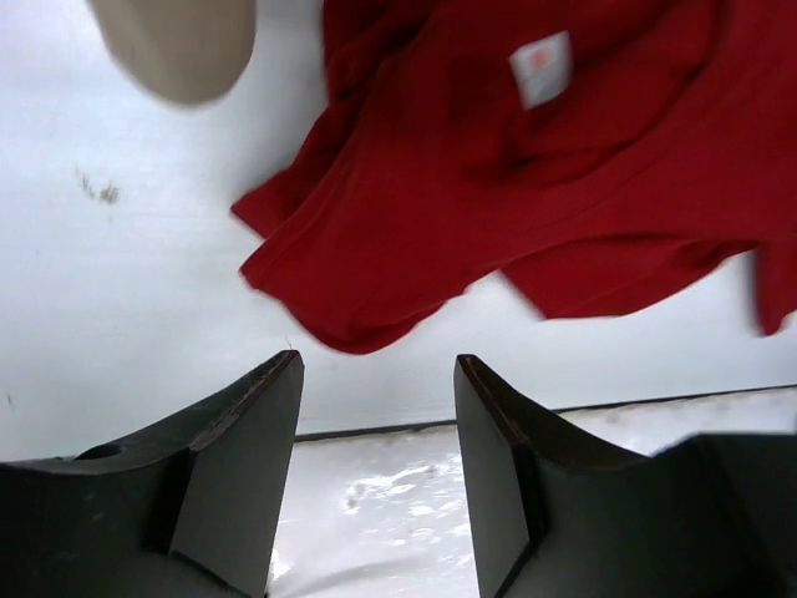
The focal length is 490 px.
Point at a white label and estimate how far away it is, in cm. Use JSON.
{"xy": [541, 62], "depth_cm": 21.4}
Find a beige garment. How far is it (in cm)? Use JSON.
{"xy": [187, 49], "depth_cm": 11.8}
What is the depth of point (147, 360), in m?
0.255
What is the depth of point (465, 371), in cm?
12.8
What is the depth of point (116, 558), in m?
0.058
